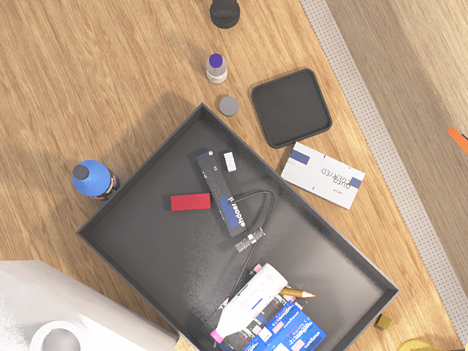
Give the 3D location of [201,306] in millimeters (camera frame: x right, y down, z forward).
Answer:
(-75, 300, 1915)

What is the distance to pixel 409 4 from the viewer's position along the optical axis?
2.047 m

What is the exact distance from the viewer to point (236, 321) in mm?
1762

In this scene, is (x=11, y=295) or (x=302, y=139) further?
(x=302, y=139)

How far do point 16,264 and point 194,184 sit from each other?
1.527 ft

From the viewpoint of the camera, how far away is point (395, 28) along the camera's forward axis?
2240 millimetres

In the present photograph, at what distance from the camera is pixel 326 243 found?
6.329ft

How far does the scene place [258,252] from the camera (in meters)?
1.927

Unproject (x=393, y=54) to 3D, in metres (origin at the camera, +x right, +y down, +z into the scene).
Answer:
(0.452, -0.343, 2.356)

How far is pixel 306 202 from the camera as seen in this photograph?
1.821m

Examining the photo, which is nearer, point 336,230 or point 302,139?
point 336,230

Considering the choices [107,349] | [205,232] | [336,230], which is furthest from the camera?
[205,232]

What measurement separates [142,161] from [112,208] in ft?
0.427

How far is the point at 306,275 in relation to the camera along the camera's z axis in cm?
192.2

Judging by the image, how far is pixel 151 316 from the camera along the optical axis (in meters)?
1.916

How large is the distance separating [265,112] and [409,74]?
1.794 feet

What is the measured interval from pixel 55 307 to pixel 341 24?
164.1cm
